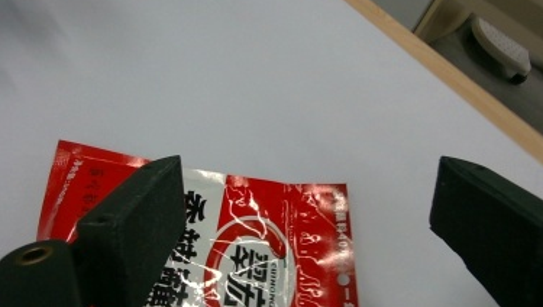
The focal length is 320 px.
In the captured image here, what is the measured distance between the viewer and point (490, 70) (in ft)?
5.179

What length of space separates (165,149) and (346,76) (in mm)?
224

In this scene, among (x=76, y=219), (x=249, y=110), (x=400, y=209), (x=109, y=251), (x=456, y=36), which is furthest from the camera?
(x=456, y=36)

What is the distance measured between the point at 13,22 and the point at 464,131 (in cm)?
48.9

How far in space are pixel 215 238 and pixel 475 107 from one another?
0.392 m

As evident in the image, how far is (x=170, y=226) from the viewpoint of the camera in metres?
0.084

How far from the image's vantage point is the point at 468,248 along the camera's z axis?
80 mm

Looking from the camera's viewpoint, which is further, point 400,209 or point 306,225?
point 400,209

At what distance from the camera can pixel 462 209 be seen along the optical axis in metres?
0.081

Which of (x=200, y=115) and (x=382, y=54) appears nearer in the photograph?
(x=200, y=115)

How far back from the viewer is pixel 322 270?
22.1 cm

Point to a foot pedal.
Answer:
[500,47]

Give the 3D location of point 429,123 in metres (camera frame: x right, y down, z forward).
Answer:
(0.180, -0.034, 0.351)

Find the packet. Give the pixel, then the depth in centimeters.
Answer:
(265, 275), 21.9 centimeters

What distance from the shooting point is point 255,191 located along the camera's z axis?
0.846 ft

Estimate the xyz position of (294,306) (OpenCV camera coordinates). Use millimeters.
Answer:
(15, 101, 207)

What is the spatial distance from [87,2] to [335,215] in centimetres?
35.2

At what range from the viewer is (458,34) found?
172.6 centimetres

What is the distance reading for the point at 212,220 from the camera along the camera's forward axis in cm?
23.8
